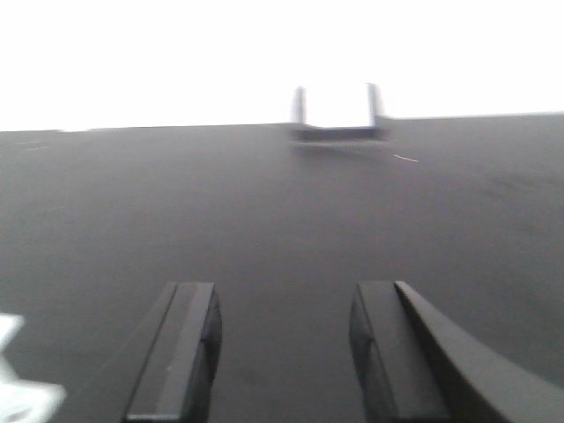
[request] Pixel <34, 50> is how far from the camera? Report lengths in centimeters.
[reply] 79.4 centimeters
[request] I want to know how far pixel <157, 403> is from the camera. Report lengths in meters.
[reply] 0.072 meters
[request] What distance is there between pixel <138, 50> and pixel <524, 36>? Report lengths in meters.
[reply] 0.639 meters
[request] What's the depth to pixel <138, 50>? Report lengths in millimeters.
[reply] 773 millimeters
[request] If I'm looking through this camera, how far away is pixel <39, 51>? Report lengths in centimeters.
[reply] 79.4 centimeters
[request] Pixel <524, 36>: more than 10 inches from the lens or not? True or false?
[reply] true
